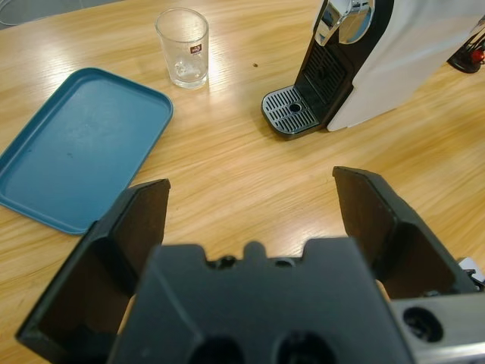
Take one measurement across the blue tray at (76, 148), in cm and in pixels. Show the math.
Real size ≈ 24.1 cm
Edges: (27, 216), (136, 83)
Size in pixels = √((136 − 27)² + (216 − 83)²) = 172 px
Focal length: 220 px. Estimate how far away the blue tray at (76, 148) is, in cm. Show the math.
Distance = focal length × real size ÷ size in pixels = 220 × 24.1 ÷ 172 = 30.8 cm
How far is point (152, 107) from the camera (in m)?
0.354
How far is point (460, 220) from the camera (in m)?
0.364
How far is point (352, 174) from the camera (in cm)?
10.5
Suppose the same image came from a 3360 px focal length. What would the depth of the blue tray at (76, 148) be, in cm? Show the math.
Distance = focal length × real size ÷ size in pixels = 3360 × 24.1 ÷ 172 = 470.8 cm
